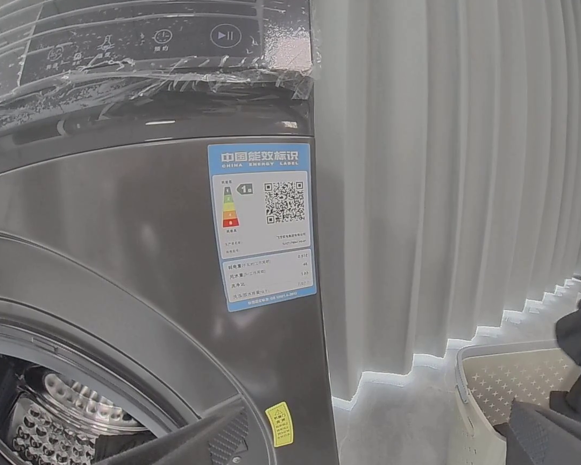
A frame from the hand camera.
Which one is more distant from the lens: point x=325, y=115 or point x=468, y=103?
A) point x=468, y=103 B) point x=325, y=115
A
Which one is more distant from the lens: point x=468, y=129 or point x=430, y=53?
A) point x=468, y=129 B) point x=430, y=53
A
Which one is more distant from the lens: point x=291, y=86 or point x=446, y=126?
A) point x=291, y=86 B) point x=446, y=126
B
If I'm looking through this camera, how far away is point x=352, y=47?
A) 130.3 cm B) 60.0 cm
B
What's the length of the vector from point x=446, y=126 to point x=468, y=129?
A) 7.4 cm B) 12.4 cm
B
